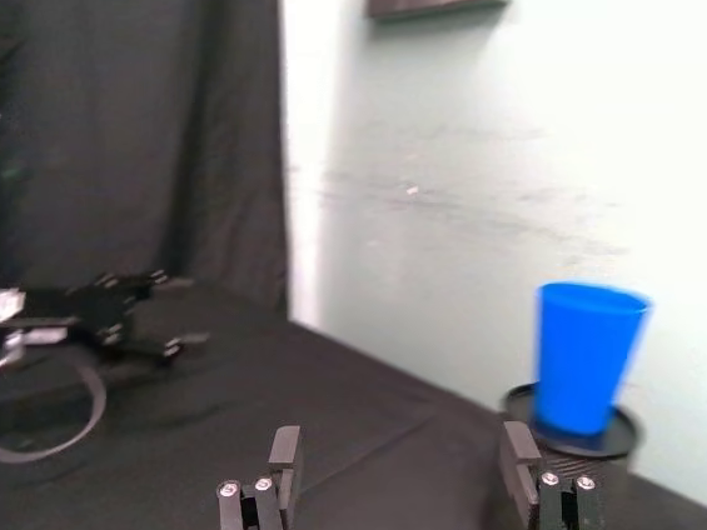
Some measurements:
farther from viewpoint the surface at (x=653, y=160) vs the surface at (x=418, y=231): surface at (x=418, y=231)
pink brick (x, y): not in frame
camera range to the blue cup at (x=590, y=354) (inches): 11
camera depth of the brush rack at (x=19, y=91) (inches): no brush rack in view
